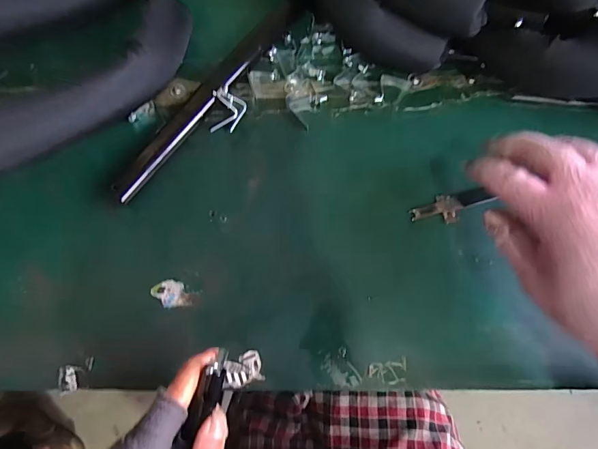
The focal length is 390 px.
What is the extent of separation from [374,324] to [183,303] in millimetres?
153

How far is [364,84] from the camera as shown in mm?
369

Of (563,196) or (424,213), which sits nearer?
(563,196)

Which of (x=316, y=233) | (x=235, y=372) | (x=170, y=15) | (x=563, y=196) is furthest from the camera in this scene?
(x=170, y=15)

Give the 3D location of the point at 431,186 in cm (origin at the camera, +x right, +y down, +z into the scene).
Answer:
(11.6, -3.3, 33.9)

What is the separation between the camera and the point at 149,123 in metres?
0.369

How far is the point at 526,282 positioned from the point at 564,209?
0.054 meters

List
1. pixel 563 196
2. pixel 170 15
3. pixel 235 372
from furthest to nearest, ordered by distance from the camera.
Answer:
pixel 170 15
pixel 235 372
pixel 563 196

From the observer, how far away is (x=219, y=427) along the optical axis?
0.255 metres

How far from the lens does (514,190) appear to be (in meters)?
0.247

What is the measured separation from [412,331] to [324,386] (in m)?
0.080

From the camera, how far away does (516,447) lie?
0.894 metres

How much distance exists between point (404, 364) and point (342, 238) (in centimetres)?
10.7

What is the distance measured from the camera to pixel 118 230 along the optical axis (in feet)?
1.089

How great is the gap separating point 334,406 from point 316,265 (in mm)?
173

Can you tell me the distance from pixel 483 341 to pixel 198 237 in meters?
0.242

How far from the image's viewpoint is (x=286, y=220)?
33.0 cm

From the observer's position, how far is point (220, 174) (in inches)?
13.55

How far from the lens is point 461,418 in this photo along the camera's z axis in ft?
2.988

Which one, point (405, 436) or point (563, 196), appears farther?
point (405, 436)

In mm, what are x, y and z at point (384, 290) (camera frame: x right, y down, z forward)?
(69, 53, 312)

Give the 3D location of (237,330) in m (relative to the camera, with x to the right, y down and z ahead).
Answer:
(-0.048, 0.083, 0.306)

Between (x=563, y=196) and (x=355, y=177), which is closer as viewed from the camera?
(x=563, y=196)
